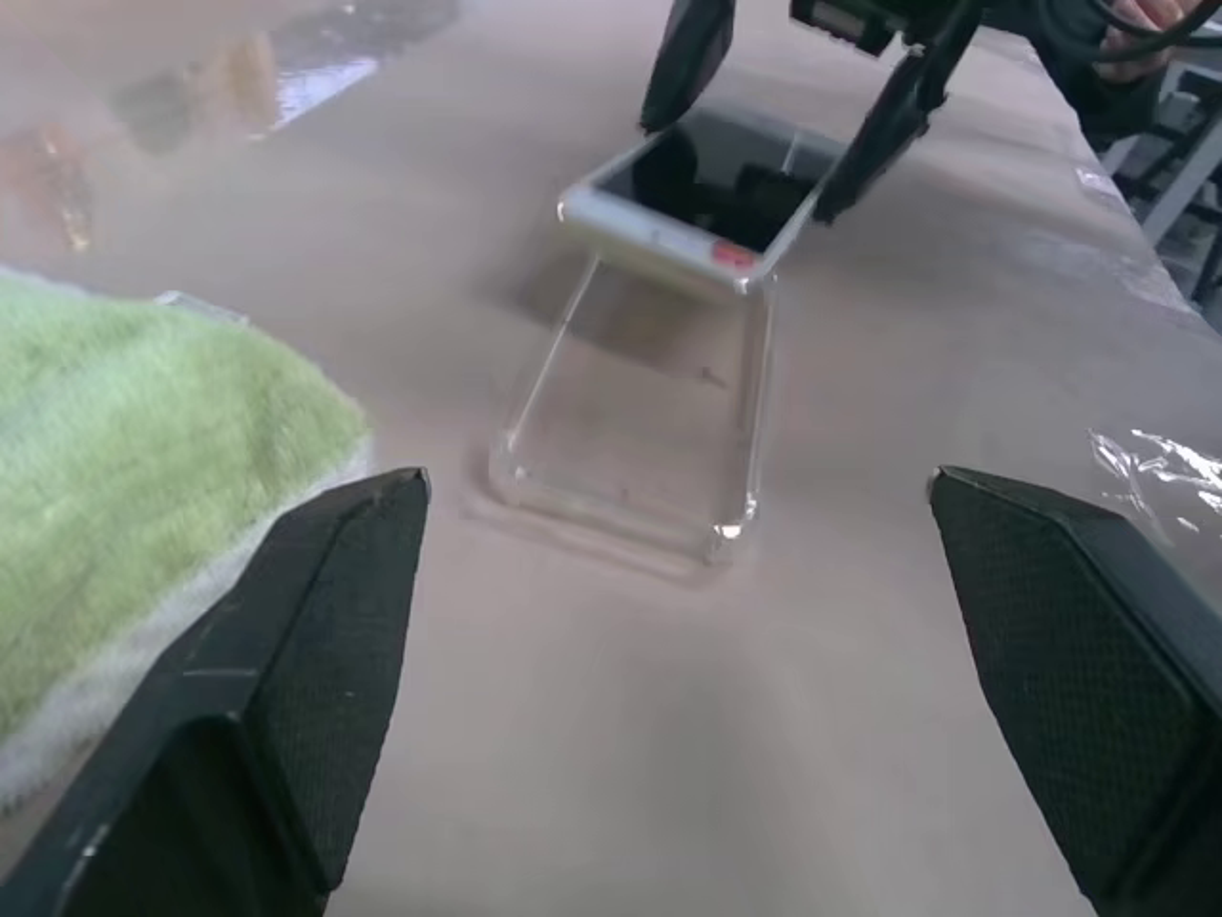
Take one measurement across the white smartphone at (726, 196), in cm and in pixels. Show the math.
Actual span ≈ 5.6 cm
Opposite edges: (613, 160), (806, 222)
Span in the image = √((806 − 613)² + (222 − 160)²) = 203 px
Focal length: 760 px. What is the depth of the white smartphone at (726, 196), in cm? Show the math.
Distance = focal length × actual span ÷ span in the image = 760 × 5.6 ÷ 203 = 21.0 cm
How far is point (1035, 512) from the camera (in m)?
0.077
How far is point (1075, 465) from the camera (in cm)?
19.8
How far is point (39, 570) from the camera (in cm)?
9.7
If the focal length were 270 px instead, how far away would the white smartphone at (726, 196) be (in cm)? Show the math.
Distance = focal length × actual span ÷ span in the image = 270 × 5.6 ÷ 203 = 7.4 cm
